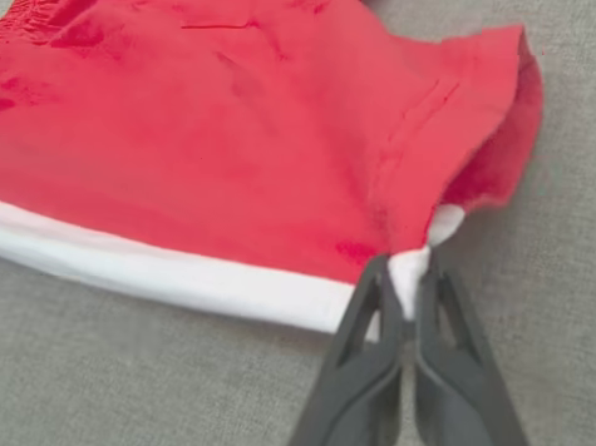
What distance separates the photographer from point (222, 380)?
0.221m

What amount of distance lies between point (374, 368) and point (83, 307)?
223 mm

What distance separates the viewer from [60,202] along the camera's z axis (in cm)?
22.1

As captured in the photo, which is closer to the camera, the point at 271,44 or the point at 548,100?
the point at 548,100

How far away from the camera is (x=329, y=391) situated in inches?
2.98

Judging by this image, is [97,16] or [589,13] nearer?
[589,13]

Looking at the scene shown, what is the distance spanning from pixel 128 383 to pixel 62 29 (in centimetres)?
18.9

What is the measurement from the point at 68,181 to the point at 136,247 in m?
0.055

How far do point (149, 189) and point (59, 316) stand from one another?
0.091 m

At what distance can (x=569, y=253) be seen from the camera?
171 millimetres

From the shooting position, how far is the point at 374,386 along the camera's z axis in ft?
0.247

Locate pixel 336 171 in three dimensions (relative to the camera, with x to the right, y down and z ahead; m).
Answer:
(0.013, -0.017, 0.206)

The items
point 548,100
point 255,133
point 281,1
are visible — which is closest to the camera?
point 548,100

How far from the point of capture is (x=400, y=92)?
7.10 inches

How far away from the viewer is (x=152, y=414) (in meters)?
0.233

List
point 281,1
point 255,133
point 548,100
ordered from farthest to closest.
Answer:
point 281,1 > point 255,133 > point 548,100

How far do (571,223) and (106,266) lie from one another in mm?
138

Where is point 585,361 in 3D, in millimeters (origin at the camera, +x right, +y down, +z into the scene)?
(76, 37, 156)

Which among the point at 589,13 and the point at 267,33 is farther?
the point at 267,33

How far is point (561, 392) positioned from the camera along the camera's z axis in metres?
0.156

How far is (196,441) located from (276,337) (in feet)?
0.144

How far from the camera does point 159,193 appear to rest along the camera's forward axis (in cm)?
22.5

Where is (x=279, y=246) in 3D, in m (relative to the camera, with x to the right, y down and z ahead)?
(-0.005, 0.007, 0.192)
